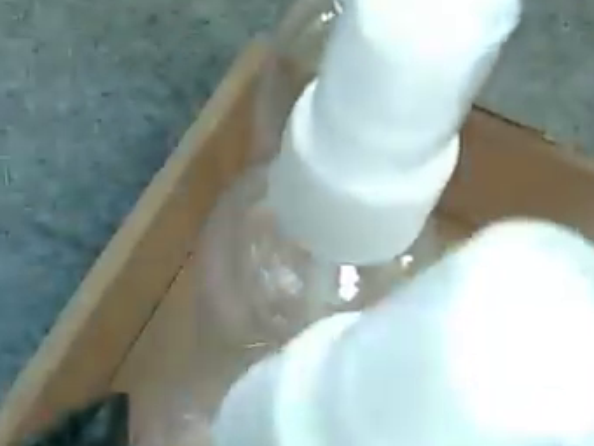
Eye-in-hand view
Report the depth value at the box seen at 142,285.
The camera is separated from the box seen at 142,285 by 19.6 cm.

